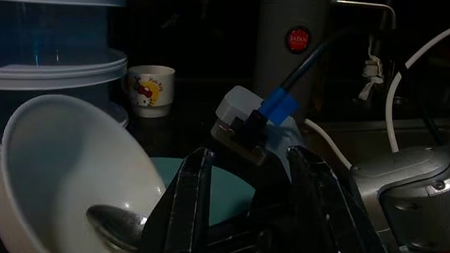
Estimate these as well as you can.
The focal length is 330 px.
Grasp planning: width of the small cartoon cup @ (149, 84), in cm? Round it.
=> About 8 centimeters
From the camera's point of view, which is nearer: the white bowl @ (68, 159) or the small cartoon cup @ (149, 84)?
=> The white bowl
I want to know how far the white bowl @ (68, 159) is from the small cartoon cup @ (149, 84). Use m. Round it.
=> About 0.31 meters
